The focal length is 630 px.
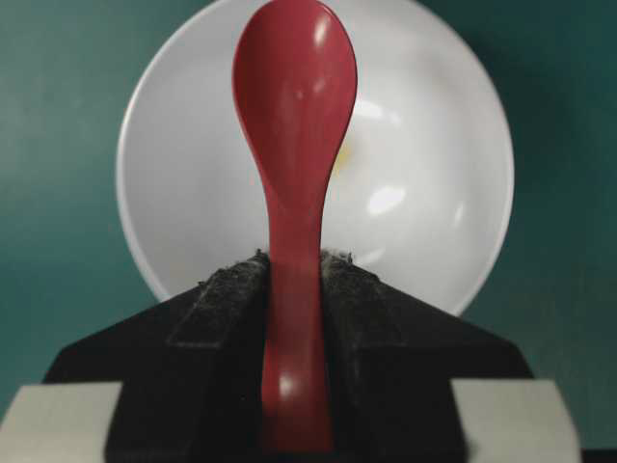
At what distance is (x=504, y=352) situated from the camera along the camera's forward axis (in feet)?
0.277

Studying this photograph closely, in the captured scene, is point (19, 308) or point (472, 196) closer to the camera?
point (472, 196)

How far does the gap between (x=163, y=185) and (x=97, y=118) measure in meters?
0.077

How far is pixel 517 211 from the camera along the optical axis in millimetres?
287

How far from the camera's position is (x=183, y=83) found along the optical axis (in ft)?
0.867

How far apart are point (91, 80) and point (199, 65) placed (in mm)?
84

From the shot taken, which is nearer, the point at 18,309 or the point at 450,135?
the point at 450,135

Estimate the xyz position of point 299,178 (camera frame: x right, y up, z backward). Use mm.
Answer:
(-1, 16, -164)

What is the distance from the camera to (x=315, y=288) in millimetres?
154

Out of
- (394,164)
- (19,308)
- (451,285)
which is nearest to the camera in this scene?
(451,285)

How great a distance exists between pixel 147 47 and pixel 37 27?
2.38 inches

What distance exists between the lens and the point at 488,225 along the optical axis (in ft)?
0.778

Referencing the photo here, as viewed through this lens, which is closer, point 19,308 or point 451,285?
point 451,285

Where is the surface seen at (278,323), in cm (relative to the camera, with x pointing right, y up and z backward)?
(-0.6, -2.0, -15.1)

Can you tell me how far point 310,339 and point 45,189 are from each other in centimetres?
23.3

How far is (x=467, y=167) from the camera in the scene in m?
0.255

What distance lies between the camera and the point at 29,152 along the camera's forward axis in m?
0.328

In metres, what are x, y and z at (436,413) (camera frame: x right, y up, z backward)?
(0.016, -0.020, -0.074)

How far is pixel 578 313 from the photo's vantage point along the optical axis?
28.8 cm

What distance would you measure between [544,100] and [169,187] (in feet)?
0.559

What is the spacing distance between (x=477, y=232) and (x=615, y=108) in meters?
0.094

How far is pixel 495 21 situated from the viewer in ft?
0.917

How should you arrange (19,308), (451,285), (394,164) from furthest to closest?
(19,308)
(394,164)
(451,285)
